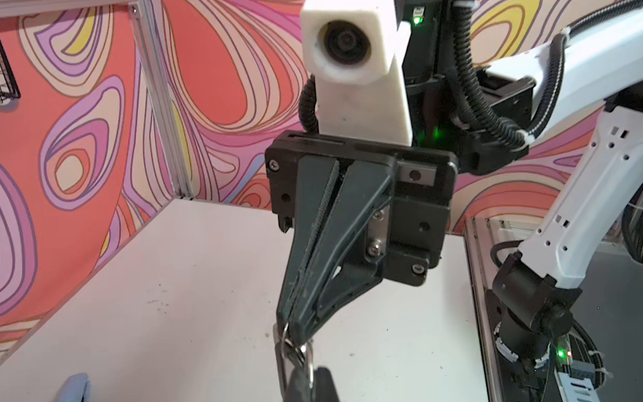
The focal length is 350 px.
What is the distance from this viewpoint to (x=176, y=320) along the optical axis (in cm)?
58.6

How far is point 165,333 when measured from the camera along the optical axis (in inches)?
22.18

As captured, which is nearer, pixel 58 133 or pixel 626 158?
pixel 626 158

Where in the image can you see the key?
[289,357]

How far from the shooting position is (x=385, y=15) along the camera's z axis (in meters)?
0.129

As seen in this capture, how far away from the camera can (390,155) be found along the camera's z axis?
0.182 meters

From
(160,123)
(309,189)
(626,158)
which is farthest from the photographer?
(160,123)

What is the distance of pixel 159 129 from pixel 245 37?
32.6cm

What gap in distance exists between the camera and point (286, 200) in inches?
8.12

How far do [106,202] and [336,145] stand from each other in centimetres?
71.4

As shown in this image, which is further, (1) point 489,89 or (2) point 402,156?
(1) point 489,89

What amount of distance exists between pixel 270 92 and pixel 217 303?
0.427 m

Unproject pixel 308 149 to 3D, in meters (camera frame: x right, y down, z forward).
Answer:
(-0.007, -0.026, 0.185)

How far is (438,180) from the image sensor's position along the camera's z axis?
0.179m

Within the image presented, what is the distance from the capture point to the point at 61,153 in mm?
619

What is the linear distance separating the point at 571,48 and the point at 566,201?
0.630 feet

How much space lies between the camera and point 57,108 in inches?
23.72

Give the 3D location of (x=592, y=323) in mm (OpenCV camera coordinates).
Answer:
(426, 180, 569)
